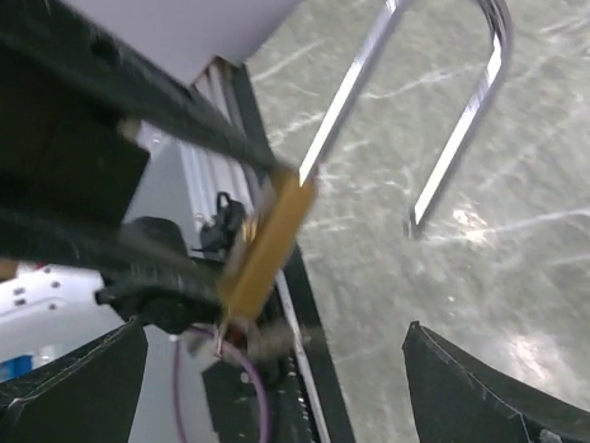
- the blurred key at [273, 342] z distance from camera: 46.9 cm.
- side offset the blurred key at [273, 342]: Left 1.4 cm.
